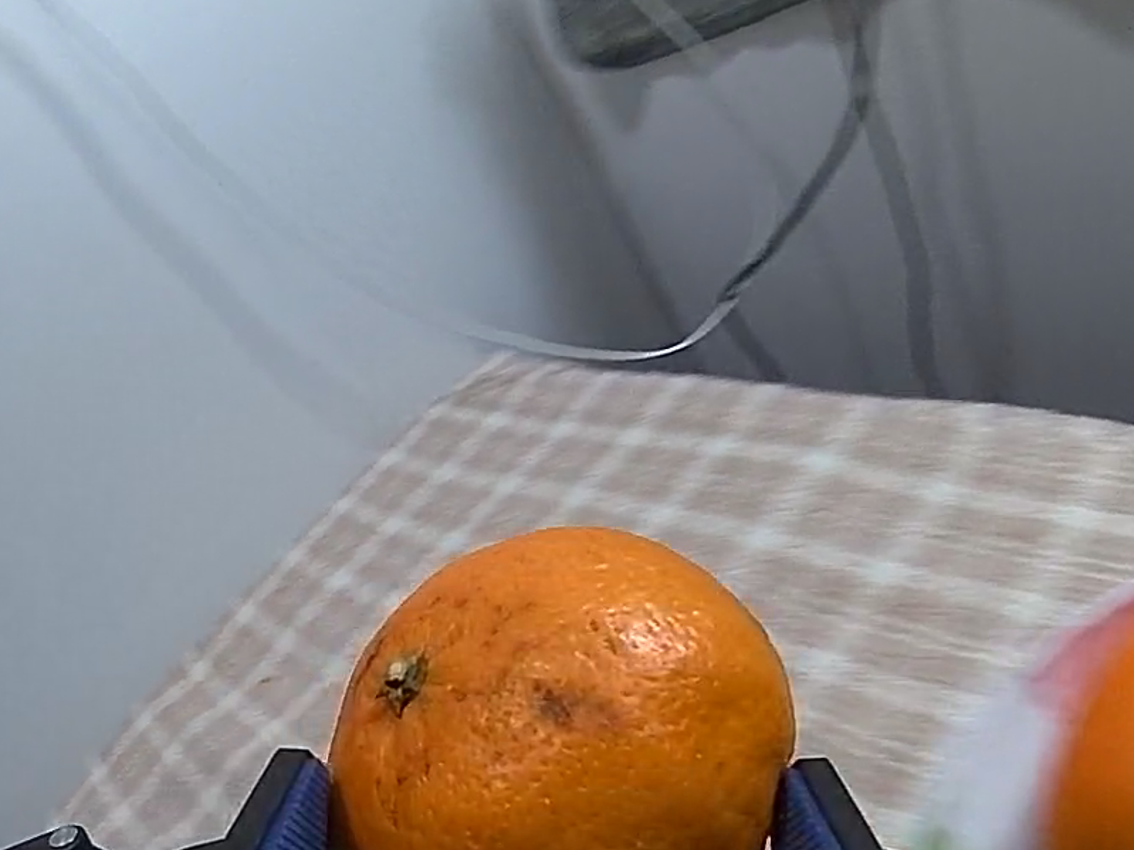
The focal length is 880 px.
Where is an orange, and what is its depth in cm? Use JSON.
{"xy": [562, 738], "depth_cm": 10.1}
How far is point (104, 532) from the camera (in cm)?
41.9
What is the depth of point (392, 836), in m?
0.10
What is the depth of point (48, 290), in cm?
37.3
